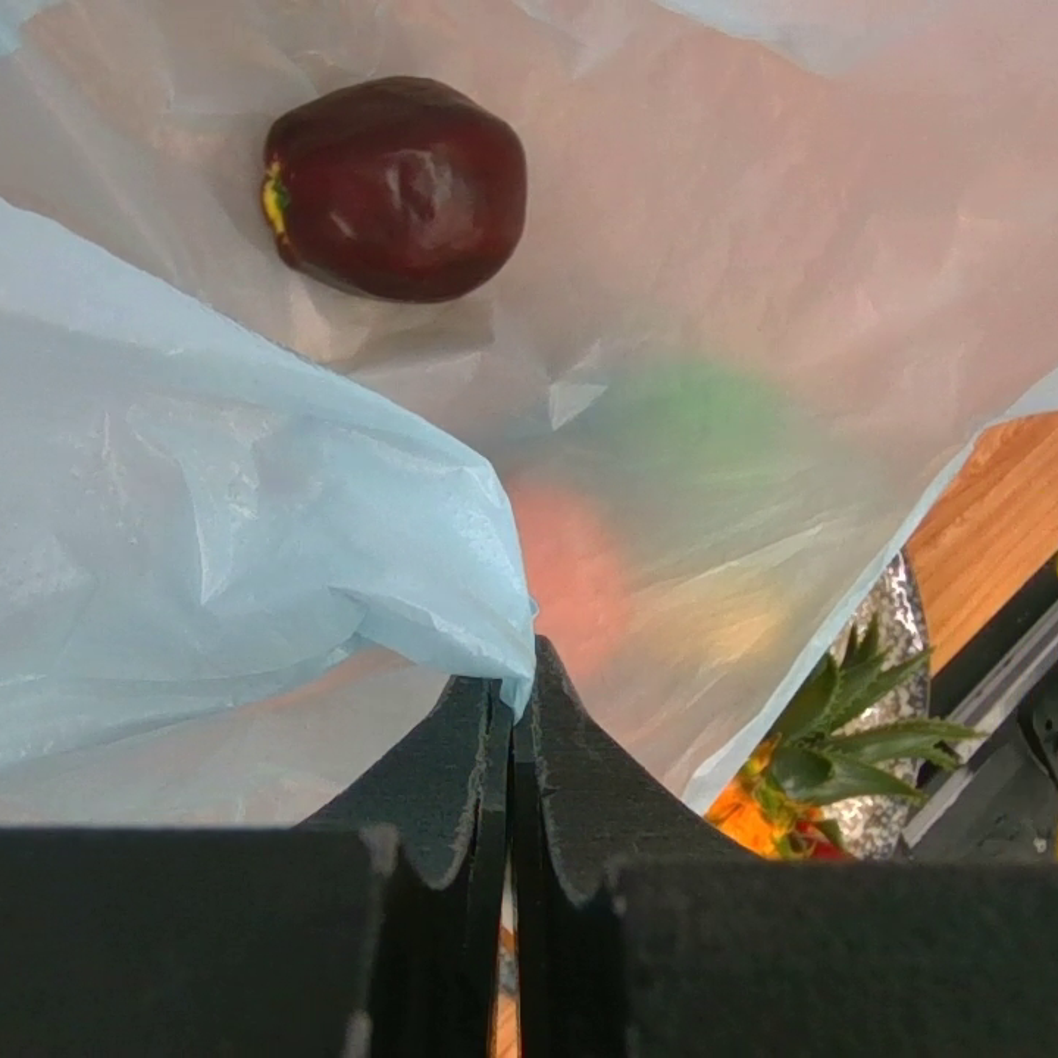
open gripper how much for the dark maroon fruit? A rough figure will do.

I'd estimate 9 cm.

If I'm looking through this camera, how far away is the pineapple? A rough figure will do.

Roughly 33 cm from the viewpoint.

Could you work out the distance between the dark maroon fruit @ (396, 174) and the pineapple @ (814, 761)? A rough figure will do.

Around 24 cm.

